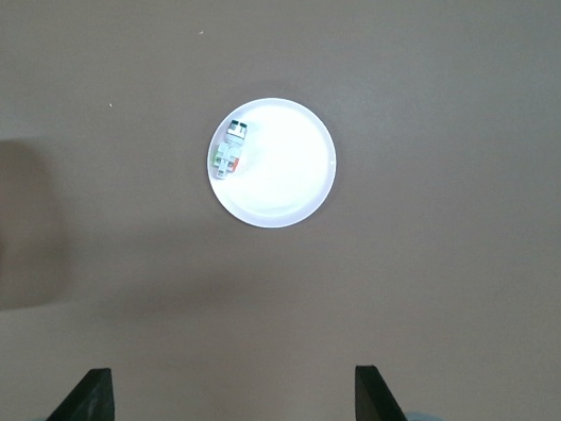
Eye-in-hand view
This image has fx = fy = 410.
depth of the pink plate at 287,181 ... 24.0 inches
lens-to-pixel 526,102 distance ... 24.0 inches
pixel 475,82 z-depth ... 23.8 inches
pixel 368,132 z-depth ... 23.9 inches
